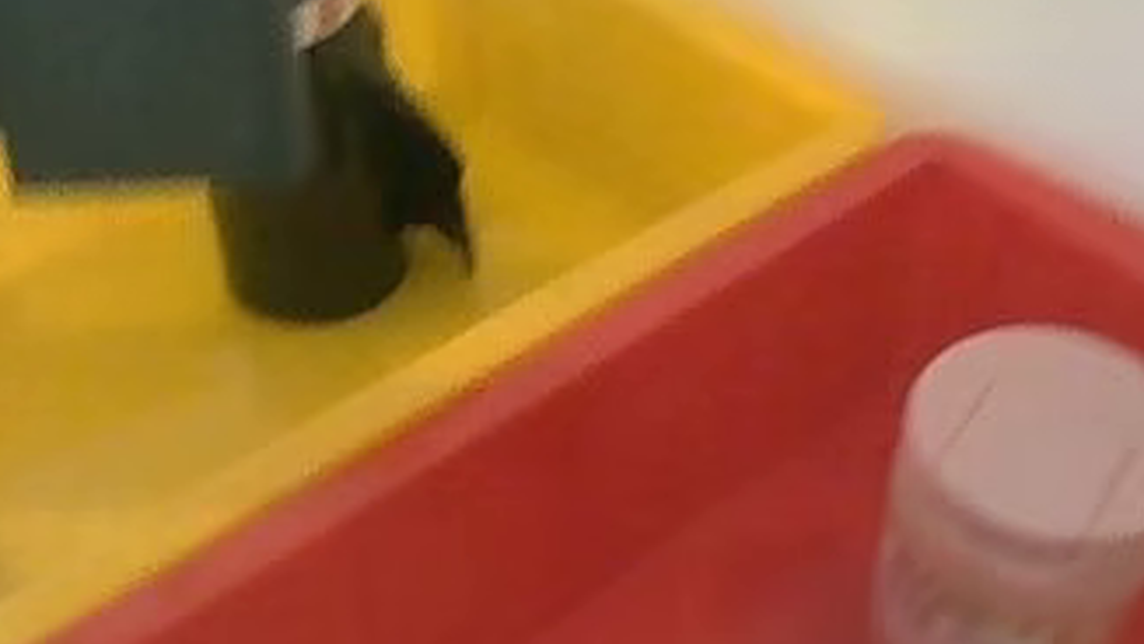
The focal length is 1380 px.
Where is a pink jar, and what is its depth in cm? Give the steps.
Pixel: (1047, 453)
Edge pixels: (895, 490), (1134, 597)
Apparent span = √((1134 − 895)² + (597 − 490)²) = 262 px
Real span ≈ 4.4 cm
Distance = focal length × real span ÷ apparent span = 1380 × 4.4 ÷ 262 = 23.2 cm
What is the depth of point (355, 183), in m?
0.323
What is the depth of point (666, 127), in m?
0.354
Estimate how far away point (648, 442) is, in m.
0.281
